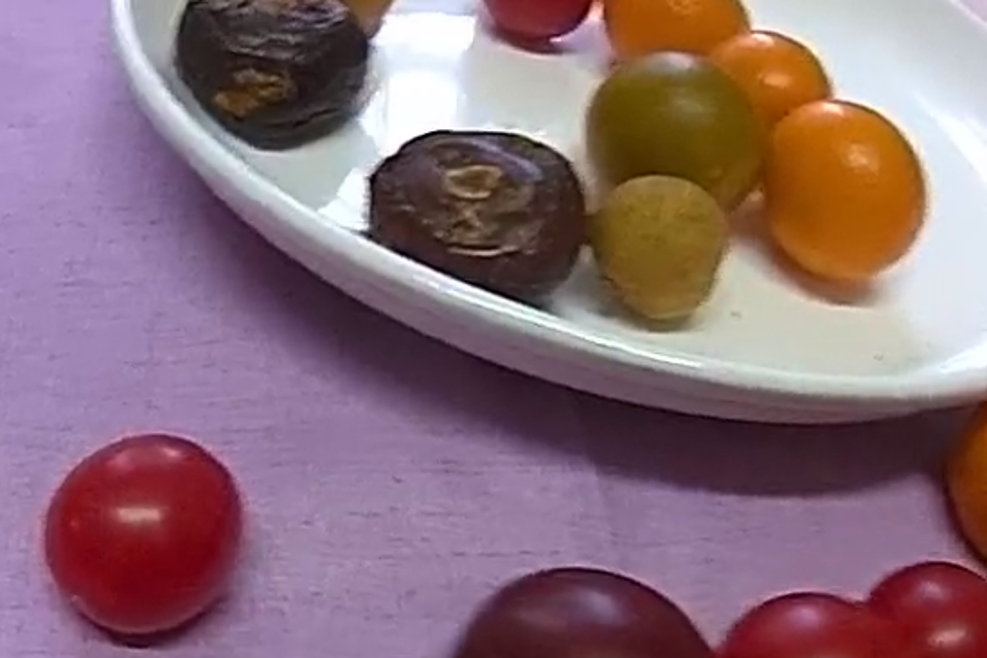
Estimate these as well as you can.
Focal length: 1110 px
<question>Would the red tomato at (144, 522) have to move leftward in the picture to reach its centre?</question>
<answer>no</answer>
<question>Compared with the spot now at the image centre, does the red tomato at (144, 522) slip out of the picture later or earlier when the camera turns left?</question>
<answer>later</answer>
